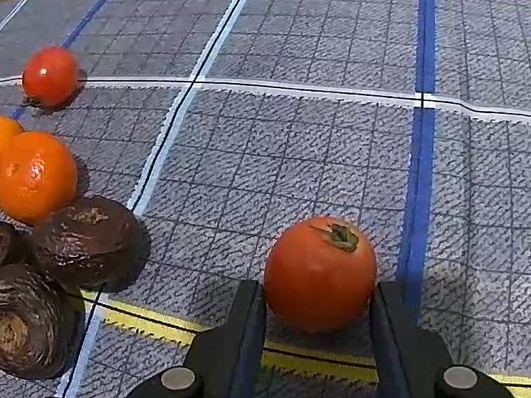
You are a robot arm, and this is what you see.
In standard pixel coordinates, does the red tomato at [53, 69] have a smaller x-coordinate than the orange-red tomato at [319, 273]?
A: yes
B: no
A: yes
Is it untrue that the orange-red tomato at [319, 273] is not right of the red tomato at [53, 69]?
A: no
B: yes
B: yes
